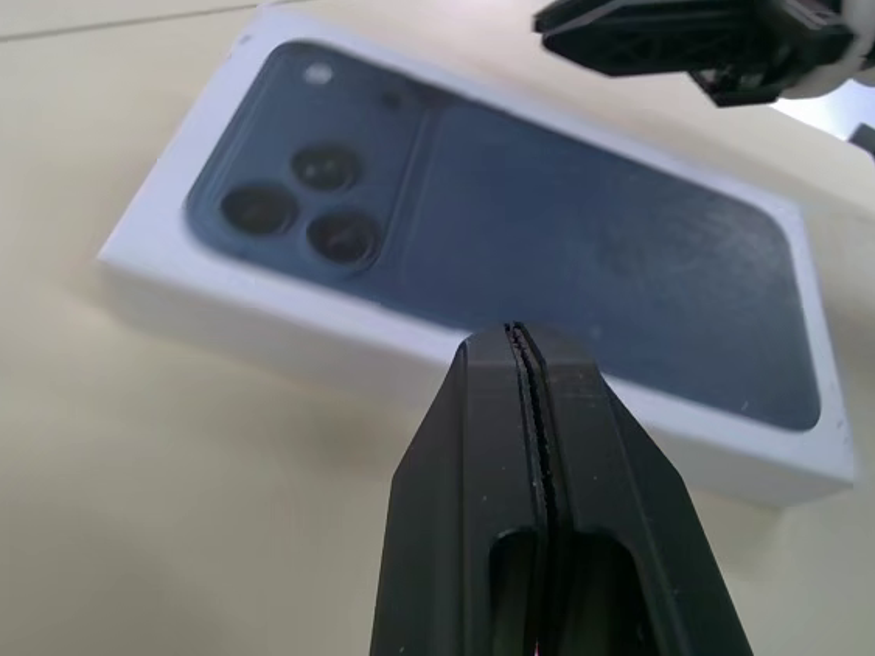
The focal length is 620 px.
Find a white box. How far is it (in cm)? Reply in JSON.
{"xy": [333, 341], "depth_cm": 13.0}
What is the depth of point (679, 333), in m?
0.155
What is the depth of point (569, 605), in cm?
6.0
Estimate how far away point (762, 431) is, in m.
0.150
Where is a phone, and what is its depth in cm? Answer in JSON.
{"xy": [359, 181], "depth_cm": 15.2}
